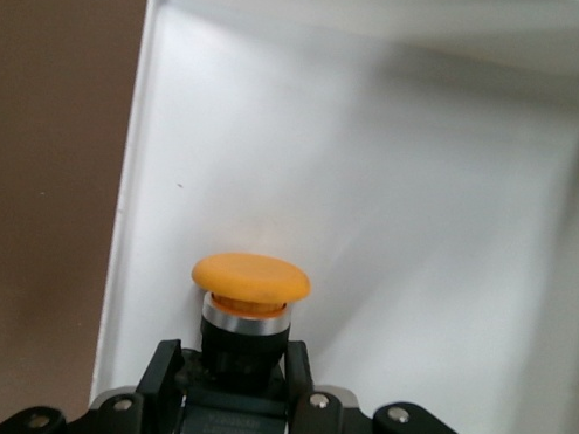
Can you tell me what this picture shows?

A black gripper with a rounded orange piece and a silver ring at its center is over a white, tray-like container, with a brown surface on the left.

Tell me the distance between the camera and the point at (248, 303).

around 5.5 inches

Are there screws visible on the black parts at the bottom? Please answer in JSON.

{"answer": "yes"}

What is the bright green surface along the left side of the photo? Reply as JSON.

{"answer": "The surface along the left side is brown, not bright green; it looks like a plain, flat surface beside the container."}

